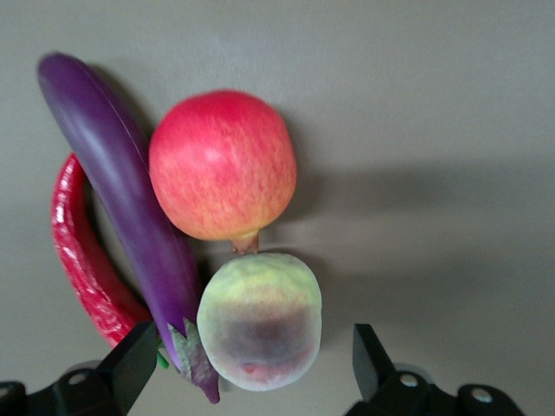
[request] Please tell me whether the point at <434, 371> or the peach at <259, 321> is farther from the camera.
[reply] The point at <434, 371>
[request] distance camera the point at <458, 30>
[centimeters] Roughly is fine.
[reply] 19 centimeters
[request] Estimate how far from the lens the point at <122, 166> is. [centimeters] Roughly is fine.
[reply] 19 centimeters
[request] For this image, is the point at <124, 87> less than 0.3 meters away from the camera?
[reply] Yes
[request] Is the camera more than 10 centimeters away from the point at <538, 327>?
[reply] Yes
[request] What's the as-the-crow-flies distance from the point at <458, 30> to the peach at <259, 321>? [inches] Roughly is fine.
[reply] 8 inches
